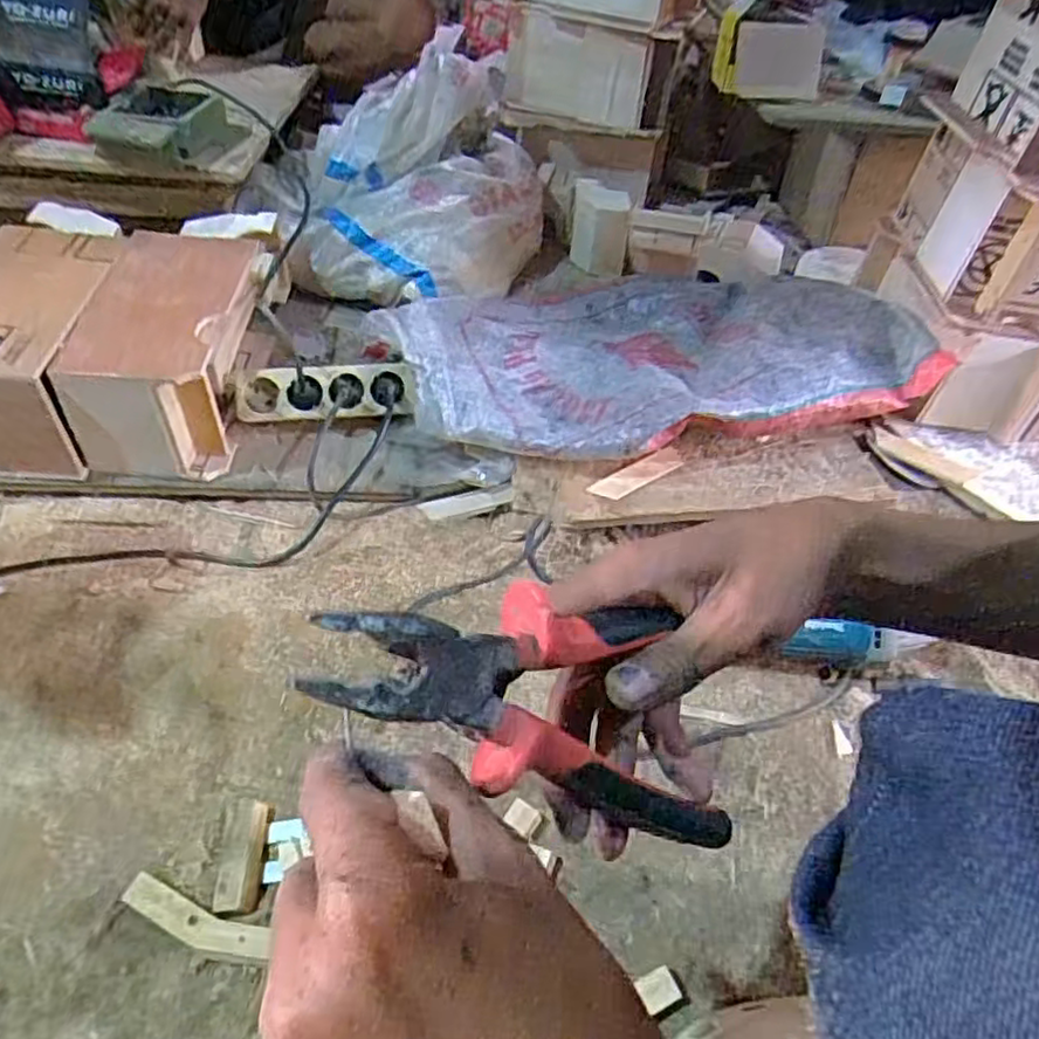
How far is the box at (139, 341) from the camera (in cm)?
82.4
